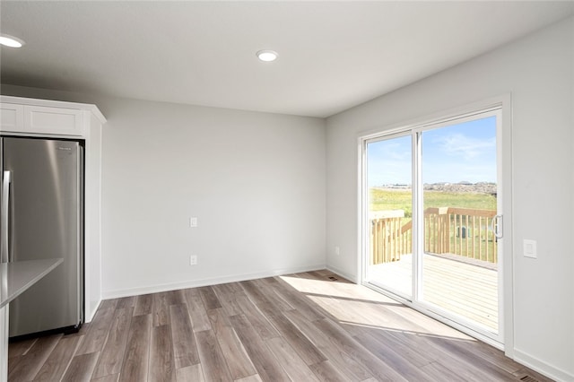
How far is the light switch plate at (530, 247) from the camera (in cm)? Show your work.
Edges: (530, 239), (530, 257)
True span ≈ 13.9 cm
Span in the image = 257 − 239 = 18 px
Focal length ≈ 290 px
Depth = focal length × true span ÷ span in the image = 290 × 13.9 ÷ 18 = 223.9 cm
